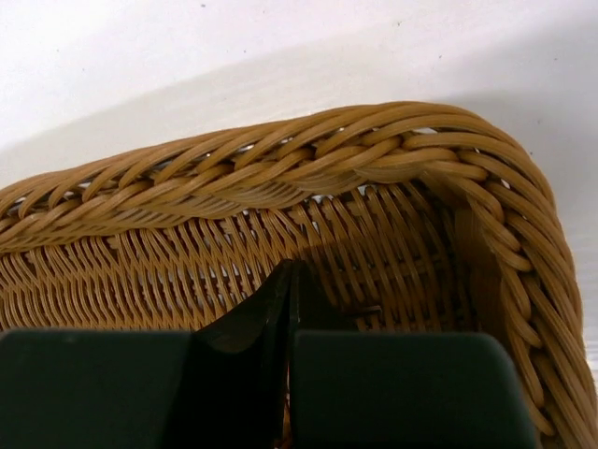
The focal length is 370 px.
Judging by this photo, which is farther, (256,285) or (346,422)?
(256,285)

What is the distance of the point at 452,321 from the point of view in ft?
0.461

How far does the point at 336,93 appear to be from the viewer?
15.0 cm

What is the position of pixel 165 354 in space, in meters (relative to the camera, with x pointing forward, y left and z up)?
(0.034, 0.013, -0.012)

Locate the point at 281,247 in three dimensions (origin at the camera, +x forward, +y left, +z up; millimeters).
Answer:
(155, 11, -11)

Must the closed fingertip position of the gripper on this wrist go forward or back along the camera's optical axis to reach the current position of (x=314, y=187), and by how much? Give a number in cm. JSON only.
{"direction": "back", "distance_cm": 2.2}

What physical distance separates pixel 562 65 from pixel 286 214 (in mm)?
115

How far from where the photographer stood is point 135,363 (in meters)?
0.032

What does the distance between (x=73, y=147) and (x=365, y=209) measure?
0.502ft

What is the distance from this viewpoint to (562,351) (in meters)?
0.084

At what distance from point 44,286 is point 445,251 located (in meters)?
0.202

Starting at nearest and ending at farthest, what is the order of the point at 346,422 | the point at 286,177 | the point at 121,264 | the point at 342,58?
the point at 346,422
the point at 286,177
the point at 342,58
the point at 121,264

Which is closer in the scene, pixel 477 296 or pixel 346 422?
pixel 346 422

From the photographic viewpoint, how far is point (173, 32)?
16.4cm

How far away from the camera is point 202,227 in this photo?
16.0 cm

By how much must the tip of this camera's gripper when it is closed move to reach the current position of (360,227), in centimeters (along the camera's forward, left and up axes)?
(-0.5, -2.7, 1.7)

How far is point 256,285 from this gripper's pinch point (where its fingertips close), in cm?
2.1

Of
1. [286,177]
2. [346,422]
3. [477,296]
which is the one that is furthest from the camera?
[477,296]

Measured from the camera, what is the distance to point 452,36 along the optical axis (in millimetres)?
136

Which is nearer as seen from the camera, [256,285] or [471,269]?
[471,269]

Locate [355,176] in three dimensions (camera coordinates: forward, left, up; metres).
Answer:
(0.120, -0.016, 0.015)

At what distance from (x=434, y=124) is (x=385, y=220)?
58 millimetres

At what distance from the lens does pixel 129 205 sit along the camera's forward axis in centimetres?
11.3

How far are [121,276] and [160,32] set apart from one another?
11.6 cm

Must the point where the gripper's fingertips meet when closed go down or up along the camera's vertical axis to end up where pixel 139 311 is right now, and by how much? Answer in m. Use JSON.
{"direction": "down", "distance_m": 0.025}

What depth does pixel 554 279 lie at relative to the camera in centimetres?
8.3

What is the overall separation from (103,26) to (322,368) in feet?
0.663
